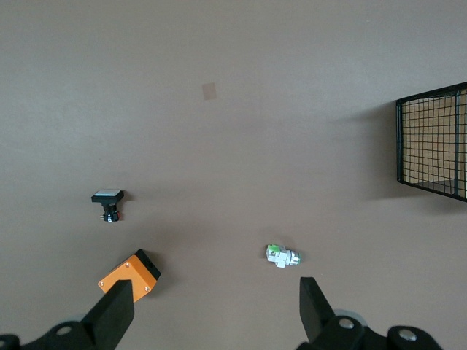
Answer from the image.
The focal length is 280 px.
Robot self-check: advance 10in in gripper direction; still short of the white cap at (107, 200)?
yep
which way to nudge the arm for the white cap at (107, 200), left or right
left
